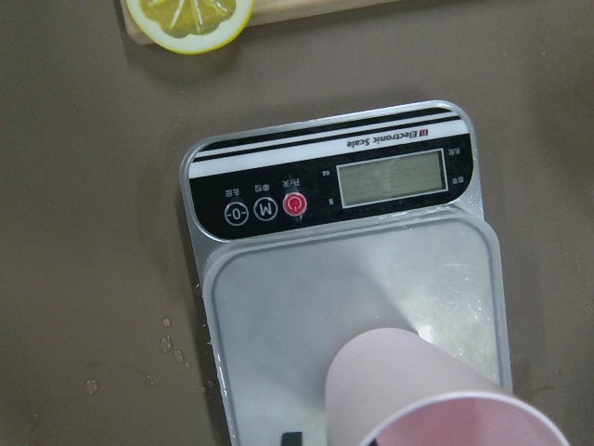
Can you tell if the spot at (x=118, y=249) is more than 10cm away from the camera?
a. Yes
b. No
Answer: a. Yes
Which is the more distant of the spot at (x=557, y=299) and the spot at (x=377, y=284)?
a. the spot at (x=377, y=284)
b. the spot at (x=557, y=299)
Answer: b. the spot at (x=557, y=299)
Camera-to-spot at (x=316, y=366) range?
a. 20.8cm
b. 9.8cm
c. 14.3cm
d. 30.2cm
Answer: a. 20.8cm
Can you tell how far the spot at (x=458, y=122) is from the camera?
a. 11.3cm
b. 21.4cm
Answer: b. 21.4cm
